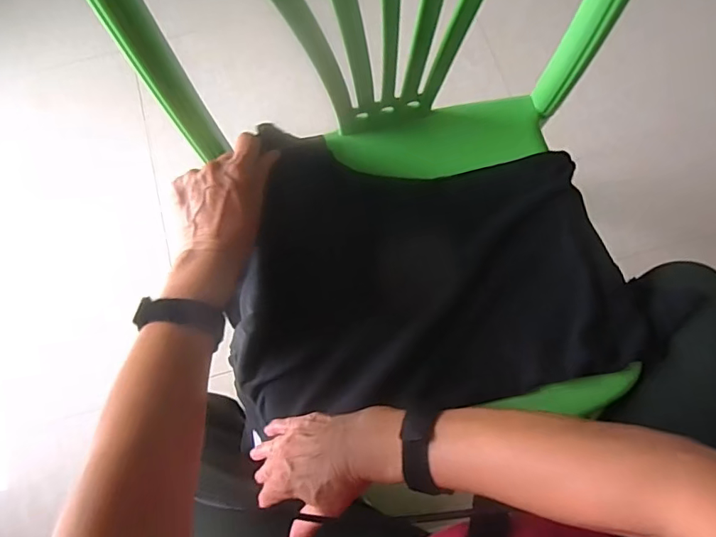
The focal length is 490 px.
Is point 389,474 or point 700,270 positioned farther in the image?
point 700,270

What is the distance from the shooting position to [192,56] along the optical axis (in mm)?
1134

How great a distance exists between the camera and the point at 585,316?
0.50m

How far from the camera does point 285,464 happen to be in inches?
16.32

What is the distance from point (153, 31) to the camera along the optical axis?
14.55 inches

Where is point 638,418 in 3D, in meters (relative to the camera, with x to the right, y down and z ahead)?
(0.276, 0.148, 0.482)

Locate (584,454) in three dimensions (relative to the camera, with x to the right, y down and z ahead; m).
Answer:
(0.130, 0.106, 0.281)

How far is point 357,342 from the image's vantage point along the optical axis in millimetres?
531

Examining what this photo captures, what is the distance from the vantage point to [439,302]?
0.54 m

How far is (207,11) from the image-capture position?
45.73 inches

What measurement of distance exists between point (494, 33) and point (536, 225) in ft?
2.41

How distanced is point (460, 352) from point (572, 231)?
0.597ft

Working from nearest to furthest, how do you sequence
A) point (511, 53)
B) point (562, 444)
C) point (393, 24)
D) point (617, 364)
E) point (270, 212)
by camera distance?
point (562, 444) < point (393, 24) < point (617, 364) < point (270, 212) < point (511, 53)

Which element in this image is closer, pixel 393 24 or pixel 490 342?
pixel 393 24

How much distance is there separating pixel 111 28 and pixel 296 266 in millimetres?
280

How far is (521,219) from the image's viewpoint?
1.813ft

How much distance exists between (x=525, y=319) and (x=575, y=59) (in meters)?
0.27

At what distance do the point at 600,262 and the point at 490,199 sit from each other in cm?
13.6

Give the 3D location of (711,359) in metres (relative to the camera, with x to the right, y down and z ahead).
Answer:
(0.356, 0.092, 0.495)

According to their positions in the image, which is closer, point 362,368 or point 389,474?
point 389,474

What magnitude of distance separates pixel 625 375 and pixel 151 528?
0.43m

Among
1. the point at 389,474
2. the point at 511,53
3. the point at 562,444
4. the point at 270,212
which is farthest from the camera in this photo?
the point at 511,53

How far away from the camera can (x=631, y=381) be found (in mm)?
486
